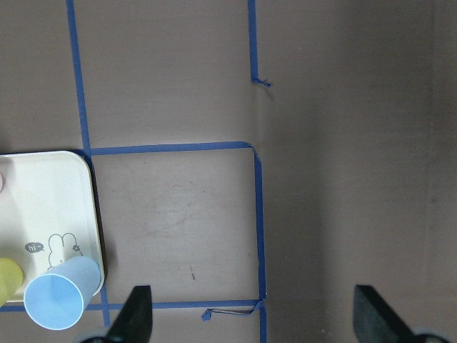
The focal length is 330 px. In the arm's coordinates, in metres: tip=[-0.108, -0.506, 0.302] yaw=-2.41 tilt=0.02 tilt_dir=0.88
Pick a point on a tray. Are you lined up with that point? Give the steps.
Tray: pixel (48, 217)
Where the gripper would land: (245, 187)
Offset right in the picture ~ -0.289 m
Offset up in the picture ~ -0.039 m
Picture right, in the arm's axes = (cos(yaw), sin(yaw)) = (cos(-2.41), sin(-2.41)) = (-0.744, -0.668)
Picture up, in the arm's axes = (-sin(yaw), cos(yaw)) = (0.668, -0.744)
Move = offset right * picture right + offset up * picture up = -0.289 * (-0.744, -0.668) + (-0.039) * (0.668, -0.744) = (0.189, 0.222) m
Target = tip + move = (-0.108, -0.506) + (0.189, 0.222) = (0.081, -0.284) m
Distance to move = sqrt(0.189**2 + 0.222**2) = 0.292 m
Lined up (within 0.02 m)? 0.292 >= 0.02, so no
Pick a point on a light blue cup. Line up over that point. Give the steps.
Light blue cup: pixel (58, 296)
Where the gripper would land: (245, 187)
Offset right in the picture ~ -0.267 m
Offset up in the picture ~ -0.146 m
Picture right, in the arm's axes = (cos(yaw), sin(yaw)) = (cos(-2.41), sin(-2.41)) = (-0.744, -0.668)
Picture up, in the arm's axes = (-sin(yaw), cos(yaw)) = (0.668, -0.744)
Move = offset right * picture right + offset up * picture up = -0.267 * (-0.744, -0.668) + (-0.146) * (0.668, -0.744) = (0.101, 0.287) m
Target = tip + move = (-0.108, -0.506) + (0.101, 0.287) = (-0.007, -0.219) m
Distance to move = sqrt(0.101**2 + 0.287**2) = 0.304 m
Lined up before moving (within 0.02 m)? 0.304 >= 0.02, so no
